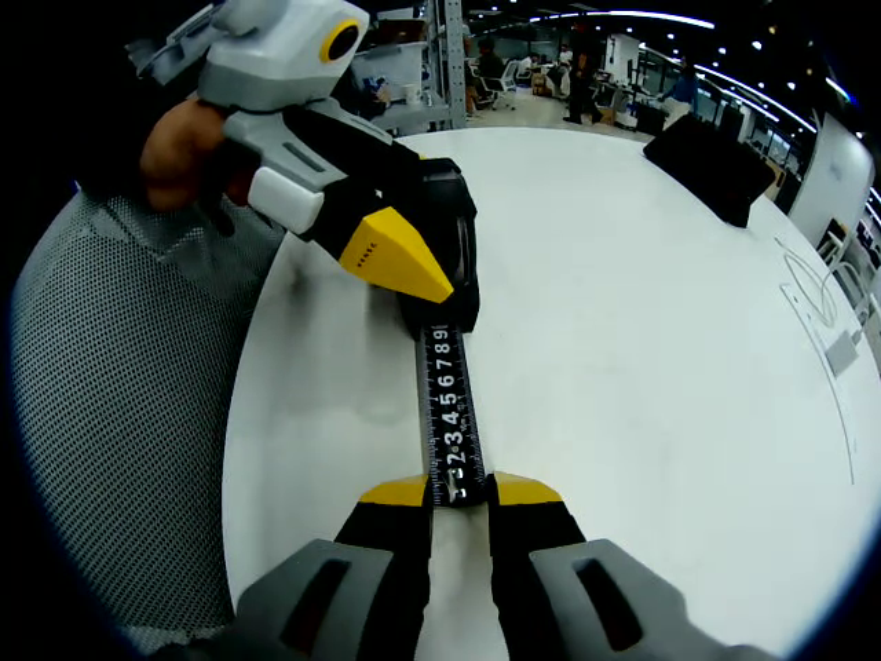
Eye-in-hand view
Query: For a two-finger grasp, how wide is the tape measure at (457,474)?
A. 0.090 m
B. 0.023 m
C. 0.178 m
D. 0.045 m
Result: B
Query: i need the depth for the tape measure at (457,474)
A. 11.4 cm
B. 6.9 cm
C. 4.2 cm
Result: A
